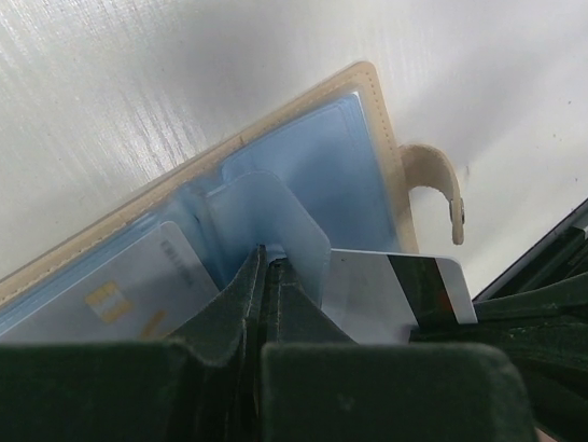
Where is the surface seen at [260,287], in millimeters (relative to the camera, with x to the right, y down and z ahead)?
(-9, 17, 112)

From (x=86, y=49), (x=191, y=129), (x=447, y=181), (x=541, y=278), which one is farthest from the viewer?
(x=541, y=278)

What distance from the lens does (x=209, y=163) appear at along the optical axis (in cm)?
13.1

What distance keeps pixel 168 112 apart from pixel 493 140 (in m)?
0.17

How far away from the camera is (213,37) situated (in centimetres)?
12.0

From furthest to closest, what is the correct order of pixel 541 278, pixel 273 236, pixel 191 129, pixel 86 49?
pixel 541 278 → pixel 273 236 → pixel 191 129 → pixel 86 49

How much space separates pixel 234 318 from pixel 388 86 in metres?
0.11

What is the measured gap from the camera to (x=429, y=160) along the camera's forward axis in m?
0.17

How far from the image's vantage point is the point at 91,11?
0.10 metres

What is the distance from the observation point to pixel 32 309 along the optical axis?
0.361 ft

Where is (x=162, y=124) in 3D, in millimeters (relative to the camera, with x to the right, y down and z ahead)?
(-38, -28, 120)

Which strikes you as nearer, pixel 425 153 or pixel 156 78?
pixel 156 78

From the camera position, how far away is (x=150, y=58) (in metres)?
0.11

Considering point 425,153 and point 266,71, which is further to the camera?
point 425,153

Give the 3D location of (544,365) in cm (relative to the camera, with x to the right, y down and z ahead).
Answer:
(6.2, 3.6, 10.4)

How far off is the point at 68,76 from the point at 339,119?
0.09 m

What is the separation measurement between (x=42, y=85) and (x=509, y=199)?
232mm

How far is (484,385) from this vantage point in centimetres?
3.2

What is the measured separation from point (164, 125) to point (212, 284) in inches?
2.06

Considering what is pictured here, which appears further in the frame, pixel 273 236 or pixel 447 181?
pixel 447 181

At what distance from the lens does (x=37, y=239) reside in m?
0.11

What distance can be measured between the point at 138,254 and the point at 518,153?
205 millimetres

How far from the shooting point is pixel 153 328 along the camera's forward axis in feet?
0.43
